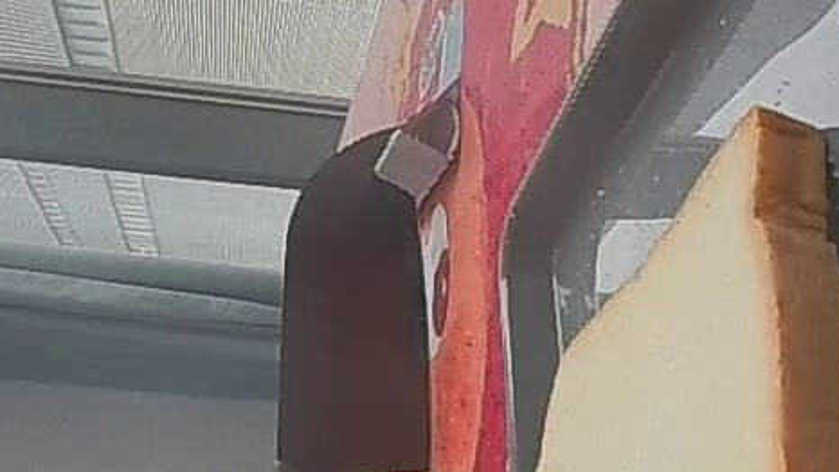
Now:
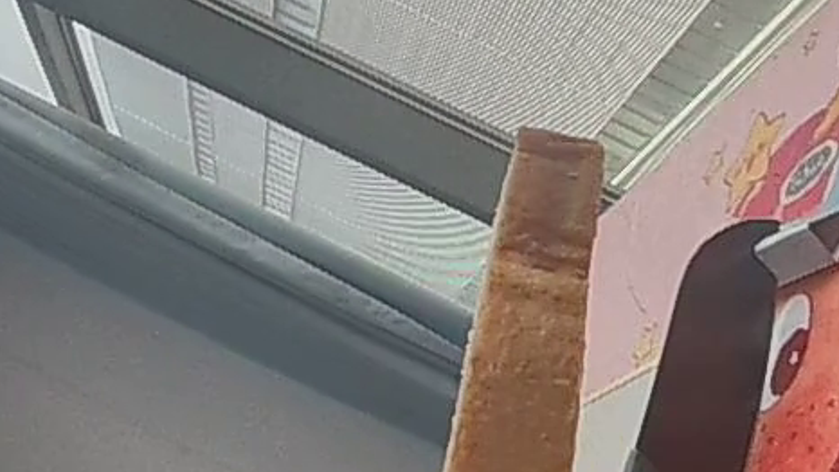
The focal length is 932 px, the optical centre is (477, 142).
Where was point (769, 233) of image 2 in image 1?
[383, 146]
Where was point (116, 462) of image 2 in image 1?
out of view
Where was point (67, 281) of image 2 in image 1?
out of view
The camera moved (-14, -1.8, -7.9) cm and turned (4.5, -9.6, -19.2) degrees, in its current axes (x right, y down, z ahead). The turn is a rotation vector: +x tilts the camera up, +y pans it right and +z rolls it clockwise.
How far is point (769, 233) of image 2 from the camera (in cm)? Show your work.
Match in image 1: (383, 146)
Lens distortion: too large to triangulate
Depth by eye ≈ 51.2 cm
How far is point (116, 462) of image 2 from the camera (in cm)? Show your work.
Match in image 1: out of view, so can't triangulate
Depth by eye ≈ 384.0 cm
